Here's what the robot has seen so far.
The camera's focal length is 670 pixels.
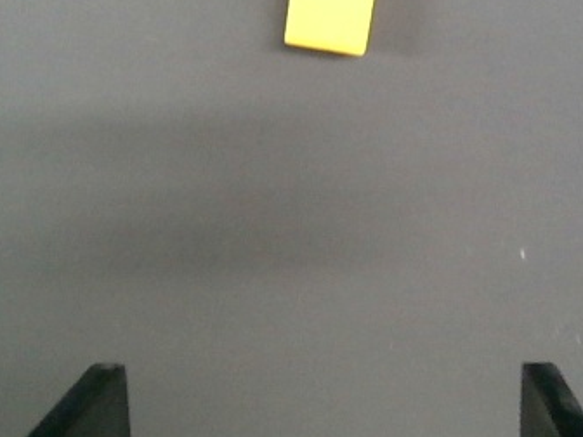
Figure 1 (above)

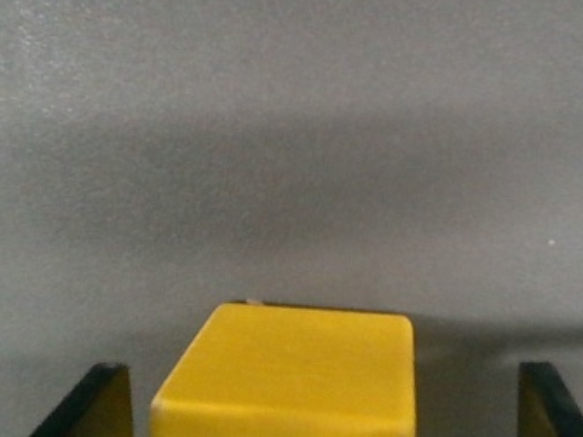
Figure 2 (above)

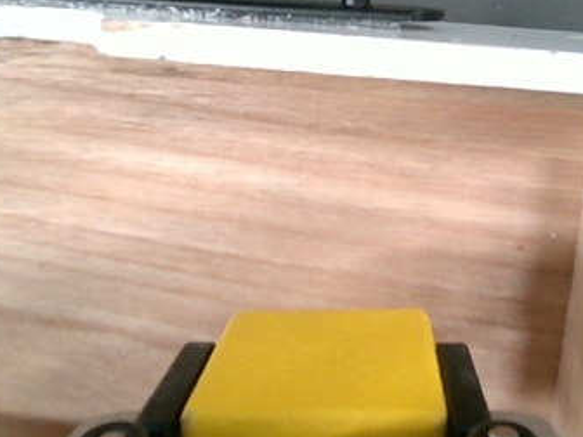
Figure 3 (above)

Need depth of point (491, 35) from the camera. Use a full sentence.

By my estimate, point (491, 35) is 6.5 in from the camera.

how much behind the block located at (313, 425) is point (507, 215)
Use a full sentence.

Subtracting the depth of the block located at (313, 425) from that of point (507, 215) gives 3.6 in.

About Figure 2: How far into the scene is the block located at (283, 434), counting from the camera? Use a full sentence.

The distance from the camera to the block located at (283, 434) is 4.9 in.

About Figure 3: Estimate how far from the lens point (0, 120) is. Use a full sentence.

From where the picture was taken, point (0, 120) is about 9.2 in away.

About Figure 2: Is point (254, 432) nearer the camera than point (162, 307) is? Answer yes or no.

yes

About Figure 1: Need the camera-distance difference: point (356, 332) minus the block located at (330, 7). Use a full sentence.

Taking the block located at (330, 7) as the reference, point (356, 332) is farther away by 5.4 in.

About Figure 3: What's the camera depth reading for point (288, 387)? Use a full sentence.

The distance from the camera to point (288, 387) comes out to 5.1 in.

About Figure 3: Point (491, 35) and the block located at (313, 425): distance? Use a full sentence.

A string stretched from point (491, 35) to the block located at (313, 425) would measure 4.1 in.

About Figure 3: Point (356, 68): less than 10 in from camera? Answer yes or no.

yes

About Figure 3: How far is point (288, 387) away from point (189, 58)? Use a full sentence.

The direct distance between point (288, 387) and point (189, 58) works out to 2.9 in.

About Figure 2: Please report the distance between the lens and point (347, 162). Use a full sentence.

The distance from the camera to point (347, 162) comes out to 6.4 in.

